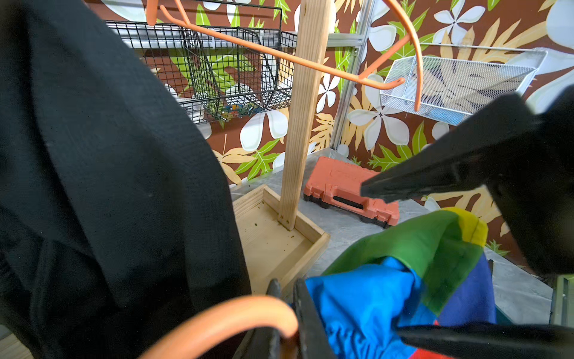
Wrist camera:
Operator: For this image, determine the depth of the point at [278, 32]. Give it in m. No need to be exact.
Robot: Approx. 0.48 metres.
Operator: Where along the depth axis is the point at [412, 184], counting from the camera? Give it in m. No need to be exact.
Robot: Approx. 0.12 metres.
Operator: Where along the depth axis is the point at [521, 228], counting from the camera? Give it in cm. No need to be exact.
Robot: Approx. 11 centimetres.
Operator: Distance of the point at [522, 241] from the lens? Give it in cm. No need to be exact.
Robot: Approx. 11 centimetres.
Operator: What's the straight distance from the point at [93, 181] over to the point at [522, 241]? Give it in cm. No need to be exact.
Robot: Approx. 21 centimetres.
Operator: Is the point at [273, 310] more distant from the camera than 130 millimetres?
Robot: No.
